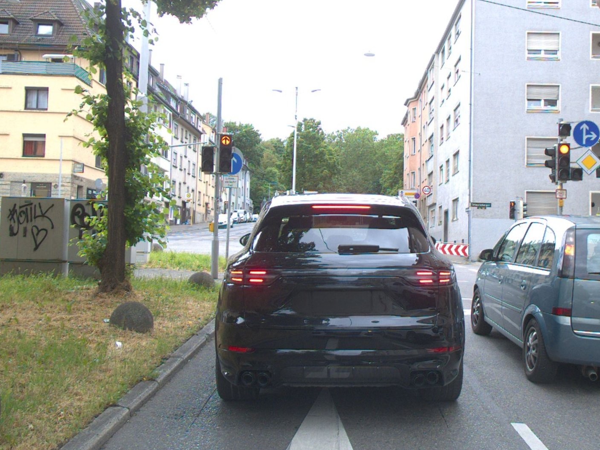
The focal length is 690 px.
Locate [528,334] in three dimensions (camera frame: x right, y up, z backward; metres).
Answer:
(2.33, -1.07, -6.92)

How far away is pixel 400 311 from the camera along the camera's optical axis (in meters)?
4.98

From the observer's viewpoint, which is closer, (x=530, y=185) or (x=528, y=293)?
(x=528, y=293)

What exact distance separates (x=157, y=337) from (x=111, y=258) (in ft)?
8.63

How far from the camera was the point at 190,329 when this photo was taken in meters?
8.45

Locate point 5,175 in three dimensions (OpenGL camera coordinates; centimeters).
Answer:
(-1953, 315, -4733)

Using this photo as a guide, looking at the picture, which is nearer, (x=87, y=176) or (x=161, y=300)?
(x=161, y=300)

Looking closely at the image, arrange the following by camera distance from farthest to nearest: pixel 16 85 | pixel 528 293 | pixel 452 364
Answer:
pixel 16 85
pixel 528 293
pixel 452 364

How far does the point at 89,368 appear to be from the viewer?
616 centimetres

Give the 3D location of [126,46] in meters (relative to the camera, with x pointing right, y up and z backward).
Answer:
(-2.53, 2.49, -10.26)

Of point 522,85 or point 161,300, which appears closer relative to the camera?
point 161,300

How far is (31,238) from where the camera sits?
12.7m

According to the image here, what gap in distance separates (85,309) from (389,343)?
18.2ft

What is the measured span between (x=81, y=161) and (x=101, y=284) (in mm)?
40862

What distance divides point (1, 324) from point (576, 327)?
586 centimetres

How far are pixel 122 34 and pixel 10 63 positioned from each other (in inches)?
1679

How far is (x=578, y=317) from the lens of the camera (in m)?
6.02

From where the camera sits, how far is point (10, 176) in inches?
1864

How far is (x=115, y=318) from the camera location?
8.67 m

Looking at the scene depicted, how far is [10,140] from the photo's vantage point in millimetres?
47501

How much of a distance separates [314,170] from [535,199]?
28.4 m

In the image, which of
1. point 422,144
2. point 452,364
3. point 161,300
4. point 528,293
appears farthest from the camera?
point 422,144

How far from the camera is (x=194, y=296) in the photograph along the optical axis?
11.2m
